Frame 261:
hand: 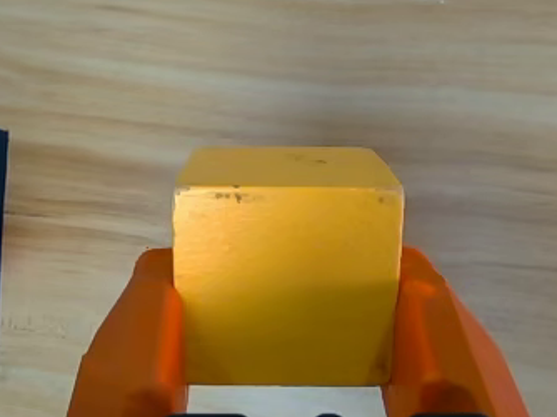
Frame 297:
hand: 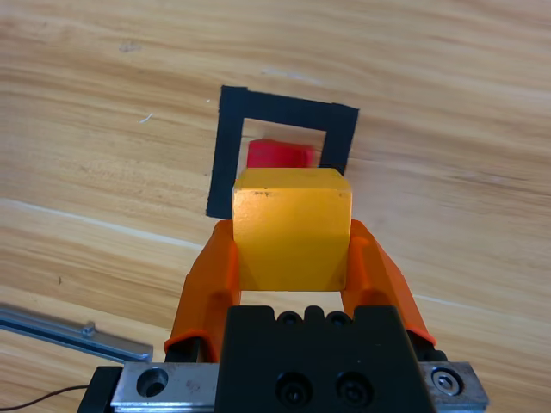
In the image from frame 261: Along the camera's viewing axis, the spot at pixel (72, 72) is 10 inches out.
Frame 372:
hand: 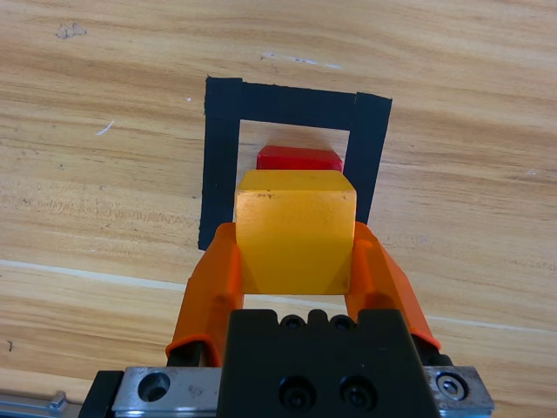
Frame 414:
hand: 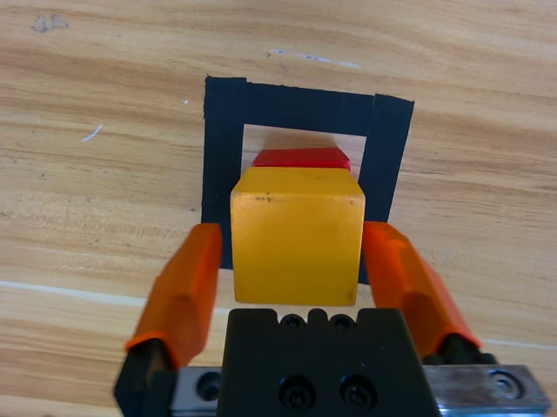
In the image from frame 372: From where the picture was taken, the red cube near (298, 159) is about 7 inches away.
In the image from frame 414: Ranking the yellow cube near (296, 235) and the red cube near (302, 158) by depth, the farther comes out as the red cube.
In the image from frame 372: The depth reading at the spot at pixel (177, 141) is 8 inches.
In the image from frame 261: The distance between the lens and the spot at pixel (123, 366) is 4 inches.
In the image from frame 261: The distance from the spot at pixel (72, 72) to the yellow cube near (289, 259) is 7 inches.
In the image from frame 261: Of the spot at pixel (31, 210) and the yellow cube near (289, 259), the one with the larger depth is the spot at pixel (31, 210).
